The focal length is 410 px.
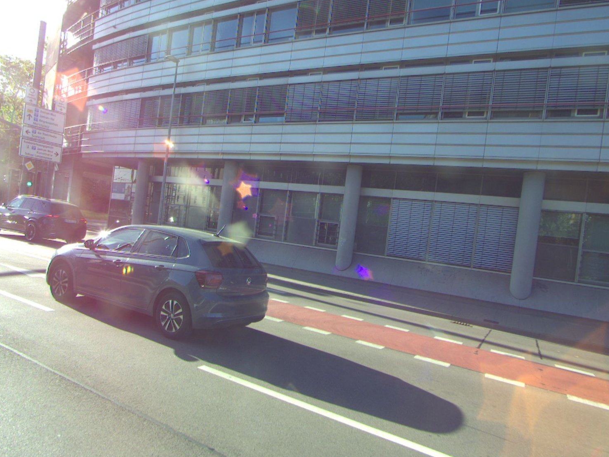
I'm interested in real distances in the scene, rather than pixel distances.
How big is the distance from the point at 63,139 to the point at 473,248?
23332mm

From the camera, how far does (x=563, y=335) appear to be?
10.3 m

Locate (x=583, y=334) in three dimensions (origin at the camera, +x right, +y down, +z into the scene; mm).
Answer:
(7172, 2623, 10738)

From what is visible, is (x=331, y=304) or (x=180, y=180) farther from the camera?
(x=180, y=180)

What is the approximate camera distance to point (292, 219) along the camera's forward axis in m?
17.7

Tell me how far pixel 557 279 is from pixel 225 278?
12305mm

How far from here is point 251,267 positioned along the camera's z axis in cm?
567

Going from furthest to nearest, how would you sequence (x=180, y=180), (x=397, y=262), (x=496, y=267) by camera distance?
(x=180, y=180) > (x=397, y=262) > (x=496, y=267)

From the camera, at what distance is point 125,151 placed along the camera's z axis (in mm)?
21098

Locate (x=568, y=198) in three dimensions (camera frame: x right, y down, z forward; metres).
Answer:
(8.43, -0.93, 13.47)

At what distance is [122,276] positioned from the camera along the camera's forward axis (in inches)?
227

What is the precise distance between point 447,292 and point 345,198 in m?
4.90

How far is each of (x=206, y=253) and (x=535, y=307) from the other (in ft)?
37.3

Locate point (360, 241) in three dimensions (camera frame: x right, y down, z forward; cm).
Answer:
(222, 49, 1620)

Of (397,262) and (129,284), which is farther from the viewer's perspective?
(397,262)

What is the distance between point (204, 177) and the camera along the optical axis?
20.1m

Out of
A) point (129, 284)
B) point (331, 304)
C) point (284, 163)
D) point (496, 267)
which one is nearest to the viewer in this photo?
point (129, 284)

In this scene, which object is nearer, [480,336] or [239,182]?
[480,336]

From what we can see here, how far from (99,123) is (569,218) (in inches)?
906

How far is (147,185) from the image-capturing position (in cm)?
2146

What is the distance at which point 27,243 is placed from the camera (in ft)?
50.0

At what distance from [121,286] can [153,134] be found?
52.7 ft

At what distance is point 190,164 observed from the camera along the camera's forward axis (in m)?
20.5
